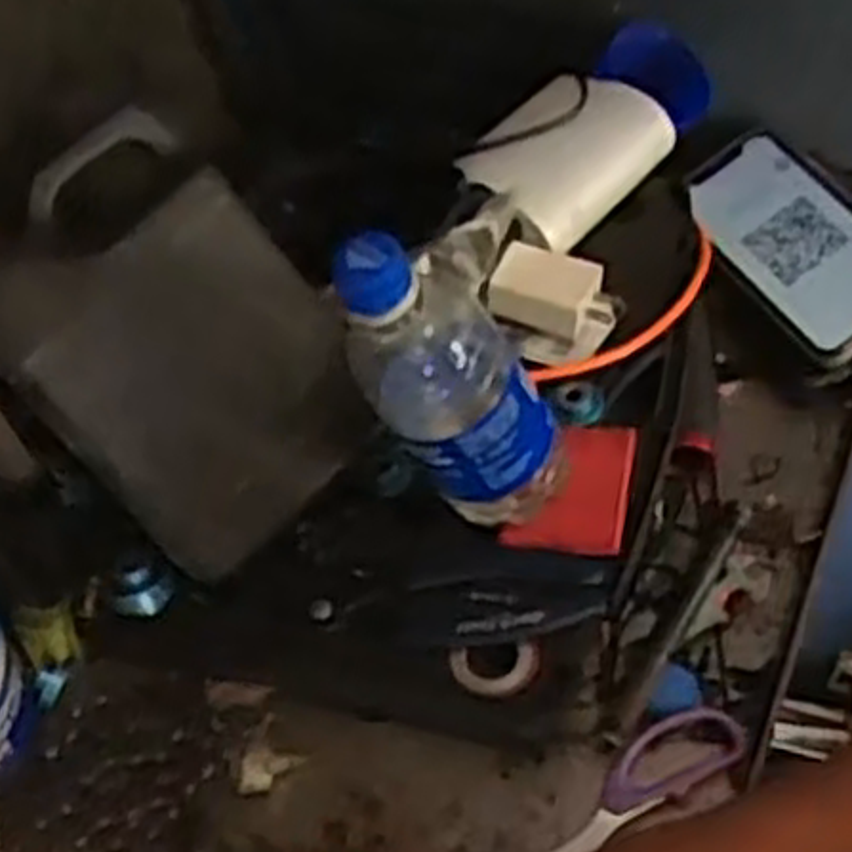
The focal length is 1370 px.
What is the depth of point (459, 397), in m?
0.56
